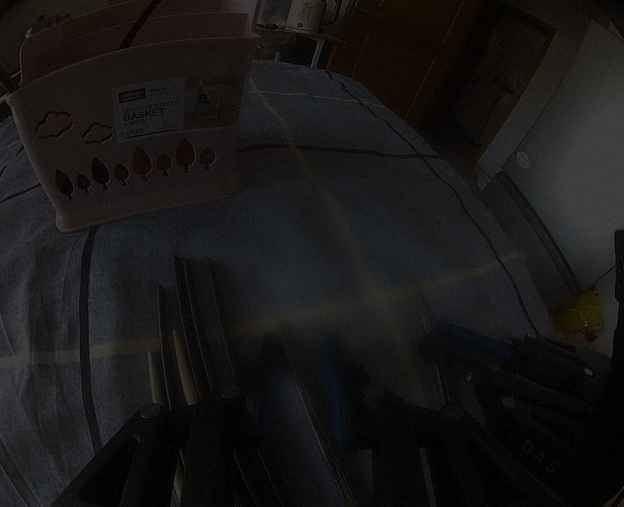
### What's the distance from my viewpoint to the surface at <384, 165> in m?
0.254m

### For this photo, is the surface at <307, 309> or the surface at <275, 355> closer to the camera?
The surface at <275, 355>

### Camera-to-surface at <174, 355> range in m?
0.106m

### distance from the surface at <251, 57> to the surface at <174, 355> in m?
0.155m

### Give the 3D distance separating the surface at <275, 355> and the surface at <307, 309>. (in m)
0.040m

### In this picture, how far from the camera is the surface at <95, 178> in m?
0.117m

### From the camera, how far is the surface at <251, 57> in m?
0.109m

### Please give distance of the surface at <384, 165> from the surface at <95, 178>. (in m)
0.249m

